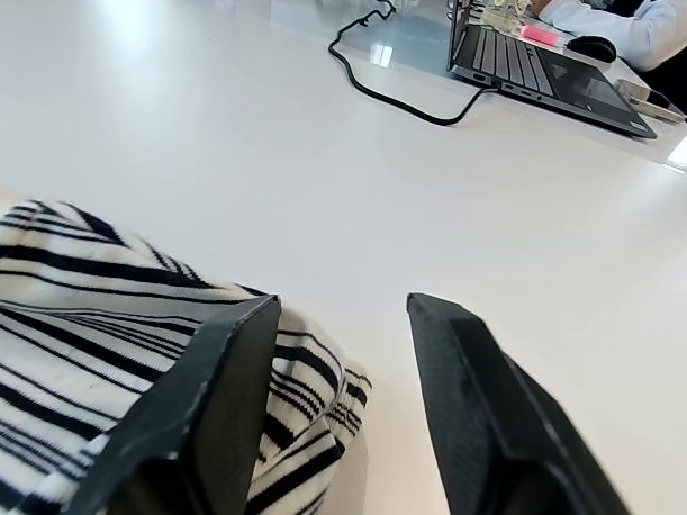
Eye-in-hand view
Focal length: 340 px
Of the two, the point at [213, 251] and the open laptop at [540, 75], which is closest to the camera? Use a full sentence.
Of the two, the point at [213, 251] and the open laptop at [540, 75], the one nearest the camera is the point at [213, 251].
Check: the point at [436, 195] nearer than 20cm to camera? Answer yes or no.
no
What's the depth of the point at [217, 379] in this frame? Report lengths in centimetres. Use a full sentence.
Relative to the camera, the point at [217, 379] sits at a depth of 6.0cm.
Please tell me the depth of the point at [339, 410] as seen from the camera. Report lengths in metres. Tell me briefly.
The point at [339, 410] lies at roughly 0.116m from the camera.
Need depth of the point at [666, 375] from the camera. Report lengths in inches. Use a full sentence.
The distance from the camera to the point at [666, 375] is 6.7in.
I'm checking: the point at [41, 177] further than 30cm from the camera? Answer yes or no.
no
